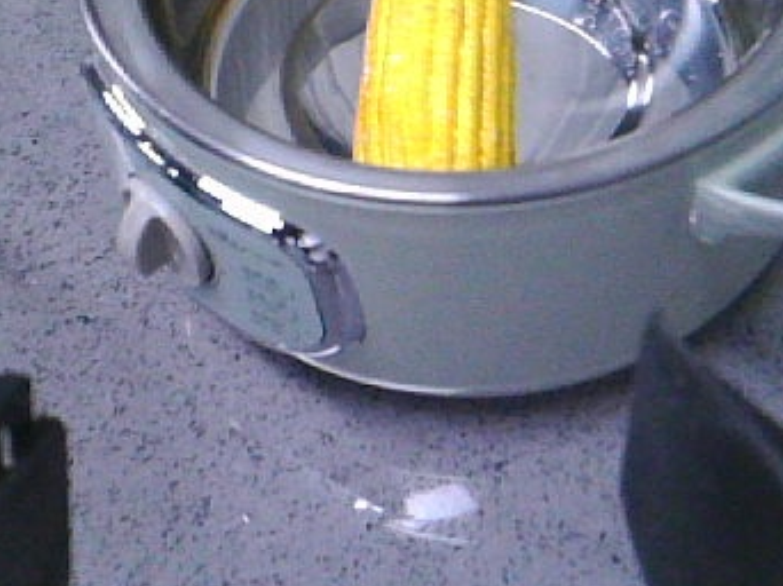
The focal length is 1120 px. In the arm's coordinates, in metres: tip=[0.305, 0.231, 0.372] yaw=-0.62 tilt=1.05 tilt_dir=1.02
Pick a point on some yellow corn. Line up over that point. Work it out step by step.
Yellow corn: at (438, 12)
Where the gripper would land: below the picture
Gap right in the picture ≈ 0.018 m
Gap up in the picture ≈ 0.214 m
Picture right, in the arm's axes = (cos(yaw), sin(yaw)) = (cos(-0.62), sin(-0.62)) = (0.814, -0.581)
Picture up, in the arm's axes = (-sin(yaw), cos(yaw)) = (0.581, 0.814)
Move = gap right × picture right + gap up × picture up = 0.018 × (0.814, -0.581) + 0.214 × (0.581, 0.814) = (0.139, 0.164) m
Goal = tip + move = (0.305, 0.231) + (0.139, 0.164) = (0.444, 0.395) m
Length of the move = √(0.139² + 0.164²) = 0.215 m
Lined up before moving (within 0.02 m)? 0.215 ≥ 0.02, so no
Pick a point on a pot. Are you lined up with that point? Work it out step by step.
Pot: at (507, 268)
Where the gripper would land: below the picture
Gap right in the picture ≈ 0.029 m
Gap up in the picture ≈ 0.111 m
Picture right, in the arm's axes = (cos(yaw), sin(yaw)) = (cos(-0.62), sin(-0.62)) = (0.814, -0.581)
Picture up, in the arm's axes = (-sin(yaw), cos(yaw)) = (0.581, 0.814)
Move = gap right × picture right + gap up × picture up = 0.029 × (0.814, -0.581) + 0.111 × (0.581, 0.814) = (0.088, 0.074) m
Goal = tip + move = (0.305, 0.231) + (0.088, 0.074) = (0.393, 0.305) m
Length of the move = √(0.088² + 0.074²) = 0.115 m
Lined up (within 0.02 m)? 0.115 ≥ 0.02, so no
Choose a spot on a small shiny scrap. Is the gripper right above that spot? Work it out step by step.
Small shiny scrap: at (436, 504)
Where the gripper would land: below the picture
Gap right in the picture ≈ 0.003 m
Gap up in the picture ≈ 0.093 m
Picture right, in the arm's axes = (cos(yaw), sin(yaw)) = (cos(-0.62), sin(-0.62)) = (0.814, -0.581)
Picture up, in the arm's axes = (-sin(yaw), cos(yaw)) = (0.581, 0.814)
Move = gap right × picture right + gap up × picture up = 0.003 × (0.814, -0.581) + 0.093 × (0.581, 0.814) = (0.056, 0.074) m
Goal = tip + move = (0.305, 0.231) + (0.056, 0.074) = (0.361, 0.305) m
Length of the move = √(0.056² + 0.074²) = 0.093 m
Lined up (within 0.02 m)? 0.093 ≥ 0.02, so no
